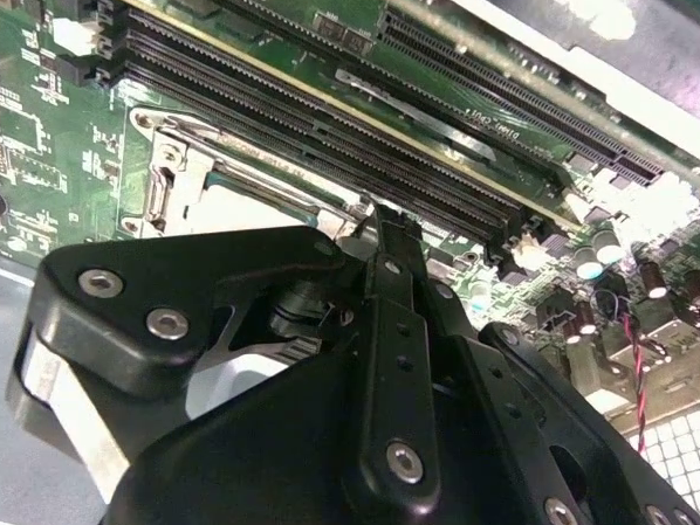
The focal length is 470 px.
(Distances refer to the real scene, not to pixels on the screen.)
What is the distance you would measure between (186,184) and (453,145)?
94 mm

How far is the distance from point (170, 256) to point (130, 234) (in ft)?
0.444

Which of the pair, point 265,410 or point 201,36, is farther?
point 201,36

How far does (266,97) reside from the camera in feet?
0.466

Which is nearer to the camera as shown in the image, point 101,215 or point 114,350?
point 114,350

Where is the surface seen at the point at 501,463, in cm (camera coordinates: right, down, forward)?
(2.3, 3.1, 7.1)

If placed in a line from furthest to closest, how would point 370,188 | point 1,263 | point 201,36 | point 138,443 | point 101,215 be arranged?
1. point 1,263
2. point 101,215
3. point 370,188
4. point 201,36
5. point 138,443

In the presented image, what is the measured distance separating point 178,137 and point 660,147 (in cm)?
14.0

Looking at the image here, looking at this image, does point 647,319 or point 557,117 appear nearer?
point 557,117

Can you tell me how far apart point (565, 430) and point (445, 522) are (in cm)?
4.5

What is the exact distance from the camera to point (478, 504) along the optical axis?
69mm

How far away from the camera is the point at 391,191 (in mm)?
157

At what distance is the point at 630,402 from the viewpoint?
178 mm

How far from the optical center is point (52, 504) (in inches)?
7.21

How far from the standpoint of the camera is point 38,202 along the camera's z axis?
198 millimetres

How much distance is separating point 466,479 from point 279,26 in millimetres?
120

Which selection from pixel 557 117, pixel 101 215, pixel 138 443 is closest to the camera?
pixel 138 443

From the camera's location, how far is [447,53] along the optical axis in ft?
0.380

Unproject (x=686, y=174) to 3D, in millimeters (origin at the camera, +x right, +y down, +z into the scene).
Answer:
(47, -12, 63)

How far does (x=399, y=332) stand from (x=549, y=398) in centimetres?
3.9

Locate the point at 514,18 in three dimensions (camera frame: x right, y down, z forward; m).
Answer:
(0.020, -0.029, 0.055)

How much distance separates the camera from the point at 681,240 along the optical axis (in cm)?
15.5

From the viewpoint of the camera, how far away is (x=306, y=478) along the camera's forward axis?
0.062 m
